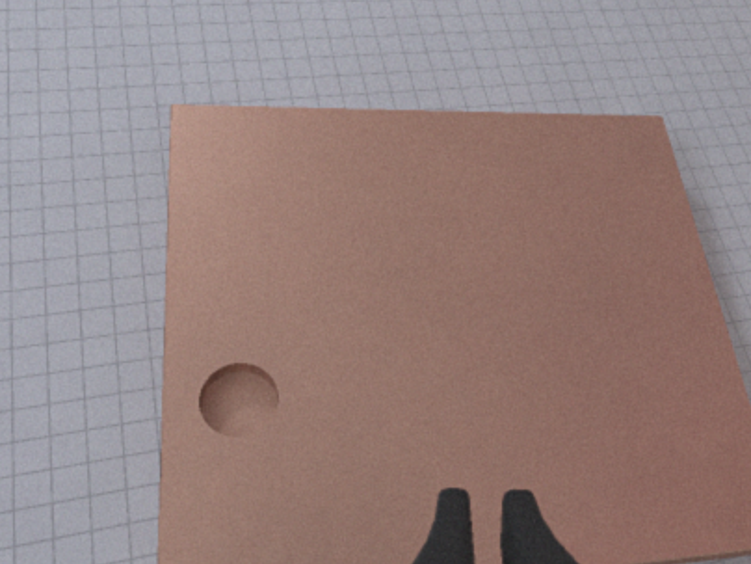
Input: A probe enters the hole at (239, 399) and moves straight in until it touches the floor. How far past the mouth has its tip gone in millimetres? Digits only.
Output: 8
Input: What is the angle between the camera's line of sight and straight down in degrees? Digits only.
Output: 27
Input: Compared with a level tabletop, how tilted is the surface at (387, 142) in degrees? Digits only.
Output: 0
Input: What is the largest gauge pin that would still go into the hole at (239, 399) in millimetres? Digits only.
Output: 23
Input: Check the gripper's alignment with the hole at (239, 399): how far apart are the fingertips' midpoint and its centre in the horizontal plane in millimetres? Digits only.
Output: 70
